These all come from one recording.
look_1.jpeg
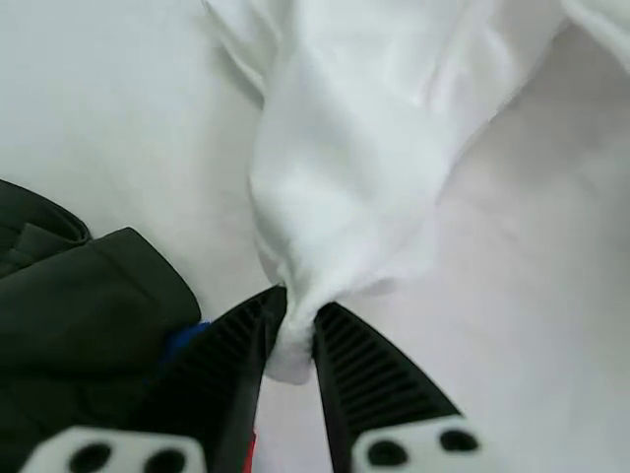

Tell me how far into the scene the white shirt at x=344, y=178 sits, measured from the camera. About 14.5 cm.
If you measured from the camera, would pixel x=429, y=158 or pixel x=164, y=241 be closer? Pixel x=429, y=158.
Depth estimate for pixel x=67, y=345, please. About 19.0 cm.
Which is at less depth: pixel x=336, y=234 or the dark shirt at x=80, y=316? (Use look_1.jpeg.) Pixel x=336, y=234.
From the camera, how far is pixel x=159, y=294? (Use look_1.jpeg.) About 20.1 cm.
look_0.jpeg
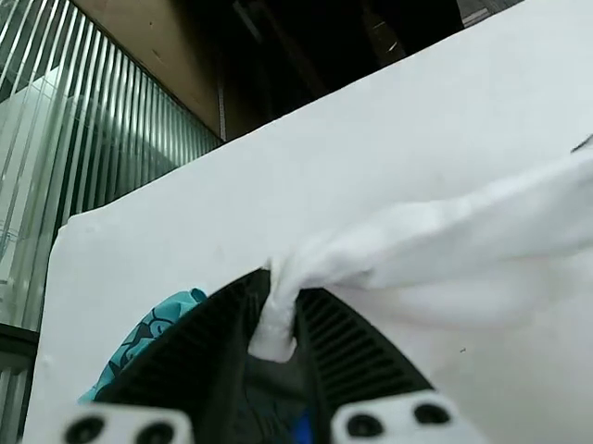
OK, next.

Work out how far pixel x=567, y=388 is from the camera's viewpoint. About 30.0 cm.
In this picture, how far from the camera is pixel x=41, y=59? About 89.9 cm.
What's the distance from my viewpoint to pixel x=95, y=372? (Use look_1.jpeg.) About 19.6 cm.
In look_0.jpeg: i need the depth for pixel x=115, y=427 About 6.9 cm.
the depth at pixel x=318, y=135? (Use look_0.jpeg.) About 52.2 cm.
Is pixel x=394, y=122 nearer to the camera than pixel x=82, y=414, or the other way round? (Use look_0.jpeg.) Pixel x=82, y=414.
